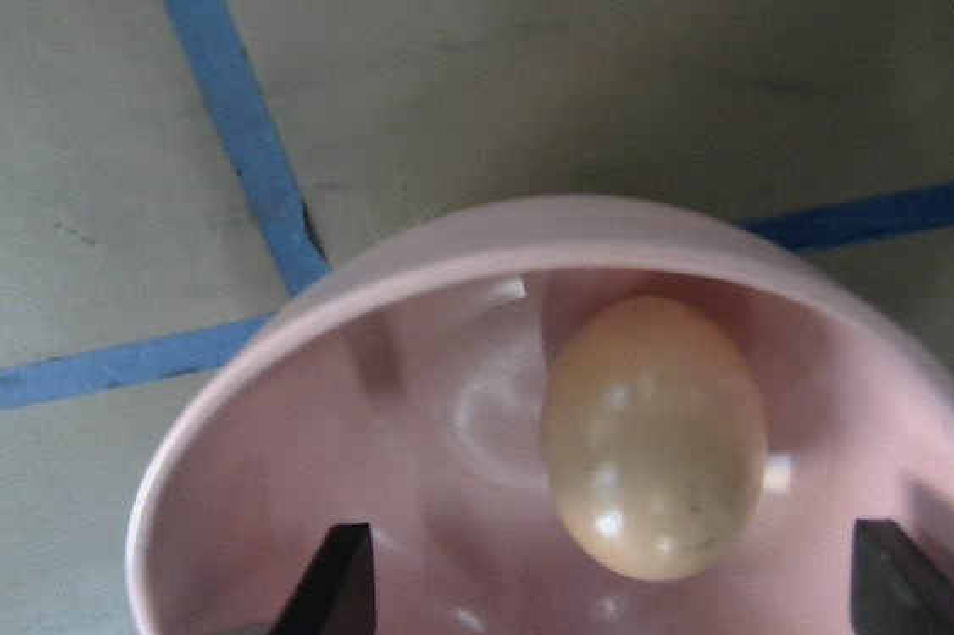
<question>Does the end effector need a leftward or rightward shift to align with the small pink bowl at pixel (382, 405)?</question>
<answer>left</answer>
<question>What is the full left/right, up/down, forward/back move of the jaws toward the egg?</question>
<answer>right: 0.6 centimetres, up: 3.3 centimetres and back: 2.0 centimetres</answer>
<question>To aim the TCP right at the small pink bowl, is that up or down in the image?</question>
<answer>up</answer>
